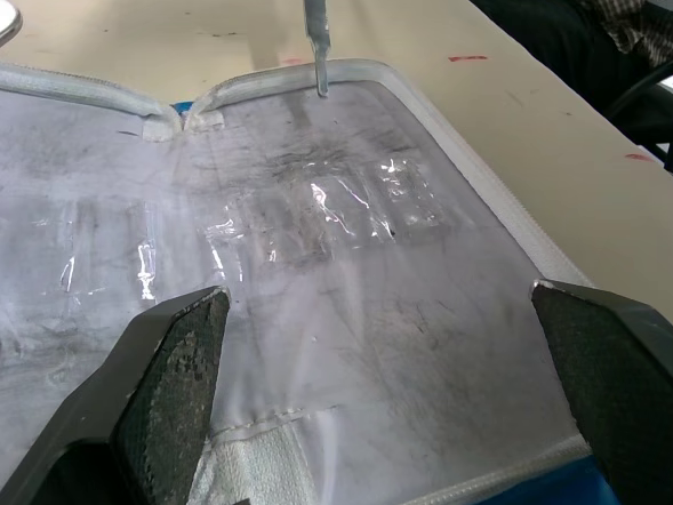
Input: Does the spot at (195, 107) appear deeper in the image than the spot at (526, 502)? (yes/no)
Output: yes
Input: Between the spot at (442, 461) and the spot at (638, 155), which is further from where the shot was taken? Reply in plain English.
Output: The spot at (638, 155) lies farther out.
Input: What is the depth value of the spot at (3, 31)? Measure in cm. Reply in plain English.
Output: I'd say 25.6 centimeters.
